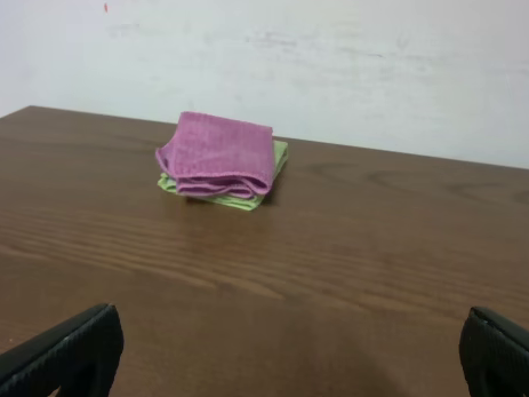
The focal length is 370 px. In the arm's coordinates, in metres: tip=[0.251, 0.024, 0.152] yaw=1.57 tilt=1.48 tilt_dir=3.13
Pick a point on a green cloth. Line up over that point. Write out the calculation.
Green cloth: pixel (243, 204)
Going straight down, the gripper lands: below the picture
Offset right in the picture ≈ -0.038 m
Offset up in the picture ≈ 0.304 m
Picture right, in the arm's axes = (cos(yaw), sin(yaw)) = (cos(1.57), sin(1.57)) = (0.001, 1.000)
Picture up, in the arm's axes = (-sin(yaw), cos(yaw)) = (-1.000, 0.001)
Move = offset right * picture right + offset up * picture up = -0.038 * (0.001, 1.000) + 0.304 * (-1.000, 0.001) = (-0.304, -0.038) m
New position = tip + move = (0.251, 0.024) + (-0.304, -0.038) = (-0.053, -0.014) m
Length of the move = sqrt((-0.304)^2 + (-0.038)^2) = 0.306 m
Lined up before moving (within 0.02 m)? 0.306 >= 0.02, so no
